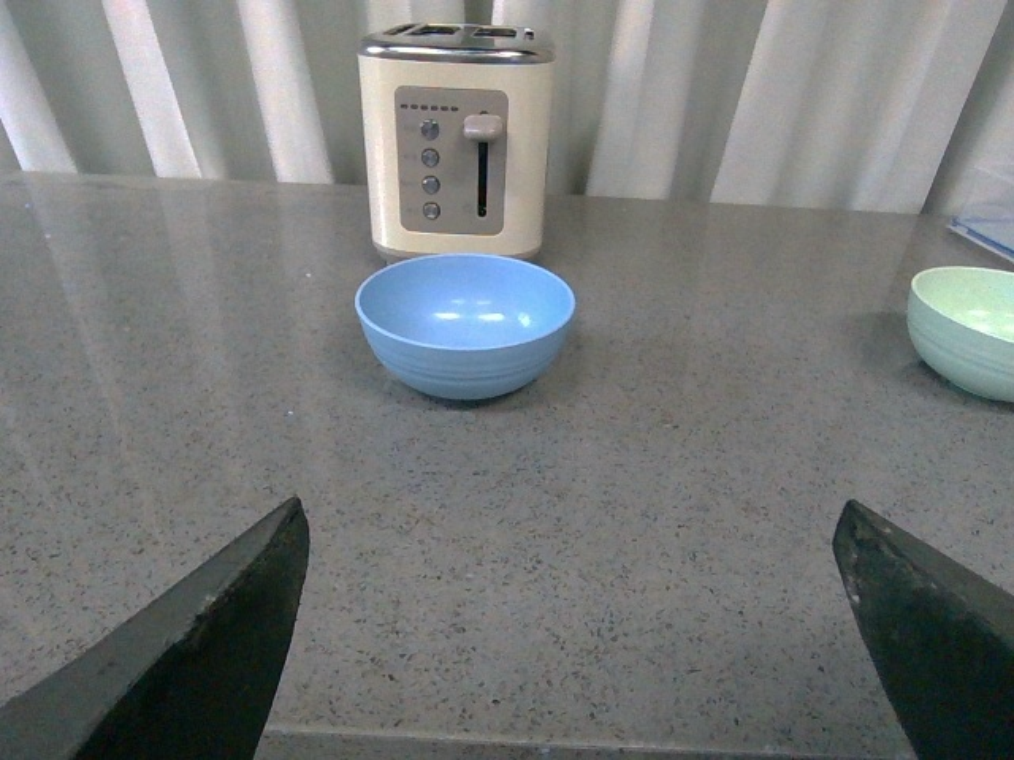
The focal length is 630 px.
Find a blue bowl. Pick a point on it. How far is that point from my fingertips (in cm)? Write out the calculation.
Where the fingertips would meet: at (561, 522), depth ≈ 10.2 cm
Blue bowl: at (463, 325), depth ≈ 45.4 cm
Ahead = object depth − fingertip depth = 45.4 − 10.2 = 35.2 cm
Right of the fingertips ≈ -4.0 cm
Down from the fingertips ≈ -6.7 cm
Total distance = √(ahead² + right² + down²) = √(35.2² + (-4.0)² + (-6.7)²) = 36.1 cm
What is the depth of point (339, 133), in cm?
77.3
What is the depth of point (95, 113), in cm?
78.5
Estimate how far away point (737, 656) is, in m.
0.247
